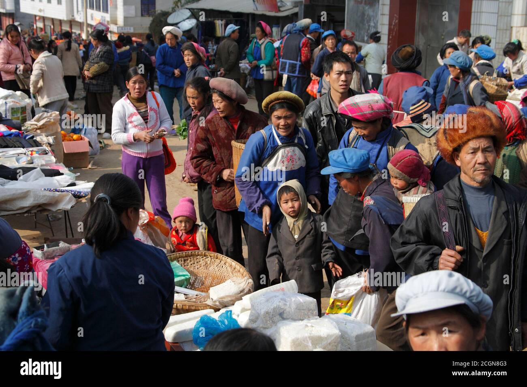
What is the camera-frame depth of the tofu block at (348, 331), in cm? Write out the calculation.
Opposite edges: (323, 316), (377, 349)
Real size parallel to the image plane ≈ 30.7 cm
Apparent size = √((377 − 323)² + (349 − 316)²) = 63 px
Focal length ≈ 590 px
Distance from the camera = focal length × real size ÷ apparent size = 590 × 30.7 ÷ 63 = 287.5 cm
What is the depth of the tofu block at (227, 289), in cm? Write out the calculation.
Opposite edges: (208, 296), (242, 287)
Real size parallel to the image plane ≈ 23.8 cm
Apparent size = √((242 − 208)² + (296 − 287)²) = 35 px
Distance from the camera = focal length × real size ÷ apparent size = 590 × 23.8 ÷ 35 = 401.2 cm
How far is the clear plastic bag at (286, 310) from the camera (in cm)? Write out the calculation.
Opposite edges: (248, 318), (316, 301)
Real size parallel to the image plane ≈ 35.6 cm
Apparent size = √((316 − 248)² + (318 − 301)²) = 70 px
Distance from the camera = focal length × real size ÷ apparent size = 590 × 35.6 ÷ 70 = 300.1 cm
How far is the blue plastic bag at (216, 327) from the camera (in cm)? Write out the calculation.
Opposite edges: (192, 338), (232, 315)
Real size parallel to the image plane ≈ 25.6 cm
Apparent size = √((232 − 192)² + (338 − 315)²) = 46 px
Distance from the camera = focal length × real size ÷ apparent size = 590 × 25.6 ÷ 46 = 328.3 cm
